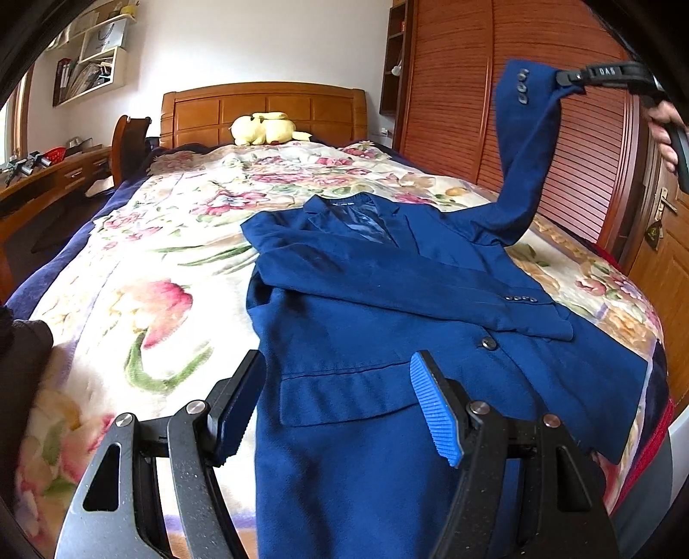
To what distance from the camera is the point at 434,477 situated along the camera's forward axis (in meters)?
0.12

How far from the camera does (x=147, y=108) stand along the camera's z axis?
3.244 feet

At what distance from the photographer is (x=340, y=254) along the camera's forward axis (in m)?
0.34

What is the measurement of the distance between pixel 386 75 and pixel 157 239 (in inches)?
70.35

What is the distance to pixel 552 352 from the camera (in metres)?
0.21

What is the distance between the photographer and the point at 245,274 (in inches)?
12.41

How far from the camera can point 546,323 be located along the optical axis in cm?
24.2

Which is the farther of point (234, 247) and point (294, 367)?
point (234, 247)

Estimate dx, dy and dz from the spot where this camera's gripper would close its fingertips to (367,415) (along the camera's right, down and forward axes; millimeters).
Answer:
(20, 47, 31)

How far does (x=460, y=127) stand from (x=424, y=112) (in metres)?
0.29

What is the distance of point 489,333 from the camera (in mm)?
243

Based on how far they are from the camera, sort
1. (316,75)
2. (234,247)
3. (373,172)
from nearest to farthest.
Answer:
(234,247), (373,172), (316,75)

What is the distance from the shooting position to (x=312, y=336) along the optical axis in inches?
8.65

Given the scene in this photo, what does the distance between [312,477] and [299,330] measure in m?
0.12

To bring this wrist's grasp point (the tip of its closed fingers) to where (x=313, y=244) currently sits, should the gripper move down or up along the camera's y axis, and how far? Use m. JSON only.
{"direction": "up", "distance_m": 0.094}

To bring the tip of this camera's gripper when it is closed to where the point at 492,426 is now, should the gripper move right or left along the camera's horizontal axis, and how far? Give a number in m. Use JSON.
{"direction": "right", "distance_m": 0.046}

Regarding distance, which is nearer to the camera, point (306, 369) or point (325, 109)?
point (306, 369)

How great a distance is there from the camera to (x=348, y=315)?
9.99 inches

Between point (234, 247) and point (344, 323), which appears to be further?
point (234, 247)

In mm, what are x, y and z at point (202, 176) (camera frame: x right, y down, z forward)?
(-480, -407, 795)

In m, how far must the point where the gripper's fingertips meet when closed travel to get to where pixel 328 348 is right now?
0.08

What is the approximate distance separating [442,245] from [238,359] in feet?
1.19

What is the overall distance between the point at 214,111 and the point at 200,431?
5.450 feet

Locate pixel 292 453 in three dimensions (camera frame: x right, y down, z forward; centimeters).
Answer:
(-2.6, 9.5, 13.3)

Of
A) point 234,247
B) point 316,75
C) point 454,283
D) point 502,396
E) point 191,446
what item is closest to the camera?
point 191,446

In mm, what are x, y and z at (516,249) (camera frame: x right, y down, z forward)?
(370, -85, 455)

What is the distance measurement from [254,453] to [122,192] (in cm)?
92.3
